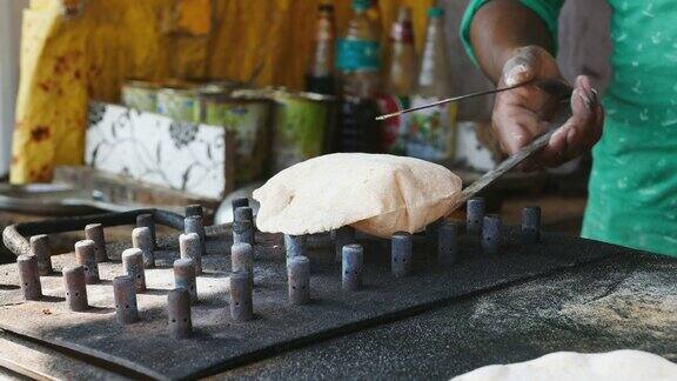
In the real world, the longest dimension of the metal tin can located at (242, 128) is about 119 mm.
The longest visible dimension of the metal peg located at (299, 280) is 32 mm.
The span of the metal tin can located at (242, 128) from edge to edge is 84 mm.
